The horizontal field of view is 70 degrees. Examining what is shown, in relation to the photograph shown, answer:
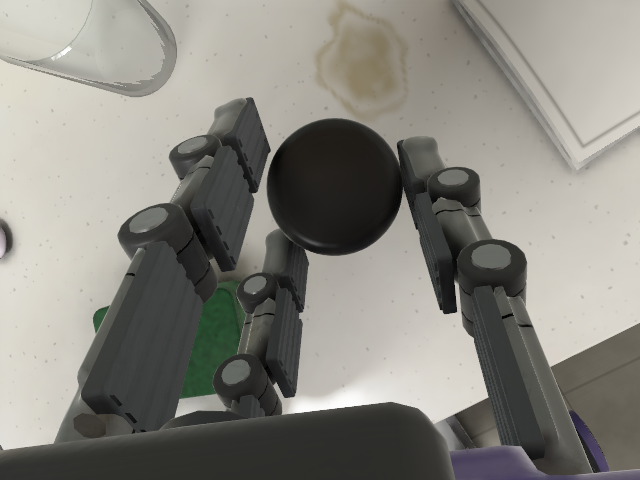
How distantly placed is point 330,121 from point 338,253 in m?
0.043

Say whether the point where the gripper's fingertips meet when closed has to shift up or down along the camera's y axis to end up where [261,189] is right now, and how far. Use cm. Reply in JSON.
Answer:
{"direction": "up", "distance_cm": 2.2}

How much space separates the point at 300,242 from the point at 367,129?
43 millimetres

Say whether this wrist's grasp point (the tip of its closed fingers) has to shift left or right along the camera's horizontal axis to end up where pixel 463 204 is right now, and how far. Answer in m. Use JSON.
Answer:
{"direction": "right", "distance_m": 0.033}

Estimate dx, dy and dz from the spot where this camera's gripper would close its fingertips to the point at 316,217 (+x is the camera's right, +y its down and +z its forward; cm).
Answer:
(-0.9, 0.3, -0.3)

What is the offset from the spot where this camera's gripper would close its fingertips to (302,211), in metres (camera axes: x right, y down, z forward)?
(-0.013, 0.001, -0.003)

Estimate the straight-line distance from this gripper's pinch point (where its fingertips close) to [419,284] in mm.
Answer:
152

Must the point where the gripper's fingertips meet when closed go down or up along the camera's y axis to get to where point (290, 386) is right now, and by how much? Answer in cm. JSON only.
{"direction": "down", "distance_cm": 5.6}

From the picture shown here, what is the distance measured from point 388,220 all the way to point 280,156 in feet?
0.136

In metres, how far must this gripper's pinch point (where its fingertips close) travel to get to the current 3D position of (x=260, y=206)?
0.155

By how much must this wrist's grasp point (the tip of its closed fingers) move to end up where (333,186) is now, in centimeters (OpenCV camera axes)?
(-0.3, -0.7, -0.5)

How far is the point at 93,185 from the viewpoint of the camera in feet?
1.043

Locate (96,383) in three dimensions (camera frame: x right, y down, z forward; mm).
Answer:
(-32, 20, 65)

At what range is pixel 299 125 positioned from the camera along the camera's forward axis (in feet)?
0.962

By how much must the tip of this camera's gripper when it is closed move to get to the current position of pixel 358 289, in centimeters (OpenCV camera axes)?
(1.7, 4.3, 14.2)

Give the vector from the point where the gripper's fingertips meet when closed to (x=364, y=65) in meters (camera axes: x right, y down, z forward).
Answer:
(0.020, -0.098, 0.130)

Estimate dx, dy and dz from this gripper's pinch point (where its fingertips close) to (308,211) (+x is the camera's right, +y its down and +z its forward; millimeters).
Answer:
(-11, 1, -3)

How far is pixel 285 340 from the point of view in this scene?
0.461 feet

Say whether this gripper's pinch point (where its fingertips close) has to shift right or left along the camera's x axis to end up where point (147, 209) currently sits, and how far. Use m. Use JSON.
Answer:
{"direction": "left", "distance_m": 0.046}

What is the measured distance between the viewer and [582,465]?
0.071 metres
